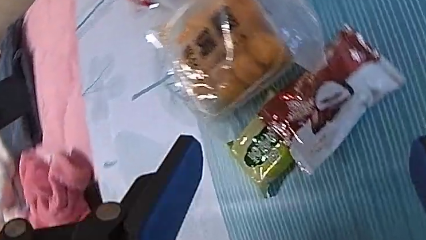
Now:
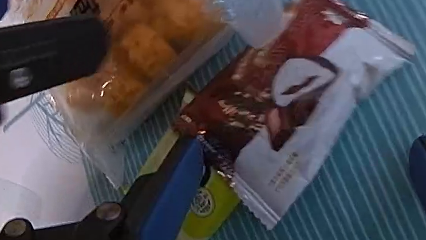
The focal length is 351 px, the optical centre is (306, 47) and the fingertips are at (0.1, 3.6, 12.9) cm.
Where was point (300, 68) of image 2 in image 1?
[332, 88]
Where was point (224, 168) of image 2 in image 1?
[286, 140]
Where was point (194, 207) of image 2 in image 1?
[269, 158]
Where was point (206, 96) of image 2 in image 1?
[279, 97]
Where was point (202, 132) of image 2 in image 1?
[275, 119]
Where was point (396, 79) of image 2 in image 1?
[395, 96]
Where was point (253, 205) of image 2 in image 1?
[301, 162]
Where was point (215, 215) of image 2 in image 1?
[280, 164]
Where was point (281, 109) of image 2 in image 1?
[319, 111]
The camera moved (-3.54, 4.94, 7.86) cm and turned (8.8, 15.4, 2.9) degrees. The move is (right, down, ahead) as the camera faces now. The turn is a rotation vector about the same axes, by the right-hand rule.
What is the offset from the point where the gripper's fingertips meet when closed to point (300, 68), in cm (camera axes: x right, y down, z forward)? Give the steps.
Match in image 1: (332, 88)
Lens distortion: small
Corrected for the turn = (332, 88) rotated by (-8.8, -15.4, -2.9) degrees = (240, 147)
Shift in y = 147 − 68 = 79 px
Pixels from centre = 147 − 47 = 100 px
Depth = (focal length × move down − pixels from centre × move ahead) / shift = (351 × 4.94 − 100 × 7.86) / 79 = (1733.94 − 786) / 79 = 947.94 / 79 = 12.0 cm
Right of the camera = (x − centre x) × depth / focal length = (300 − 306) × 12.0 / 351 = -0.2 cm
Down from the camera = (y − centre y) × depth / focal length = (68 − 47) × 12.0 / 351 = 0.7 cm
From the fingertips = (right, down, depth) − fingertips = (-0.2, 0.7, 12.0) − (0.1, 3.6, 12.9) = (-0.3, -2.9, -0.9) cm
Would the fingertips close on that exact spot? no
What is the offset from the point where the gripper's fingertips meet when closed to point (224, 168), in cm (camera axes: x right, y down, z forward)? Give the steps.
Match in image 1: (286, 140)
Lens distortion: too large to triangulate
Depth by eye ≈ 11.7 cm
Right of the camera ≈ -2.9 cm
Down from the camera ≈ 4.3 cm
From the fingertips = (right, down, depth) − fingertips = (-2.9, 4.3, 11.7) − (0.1, 3.6, 12.9) = (-3.0, 0.7, -1.2) cm
Would the fingertips close on that exact spot? maybe
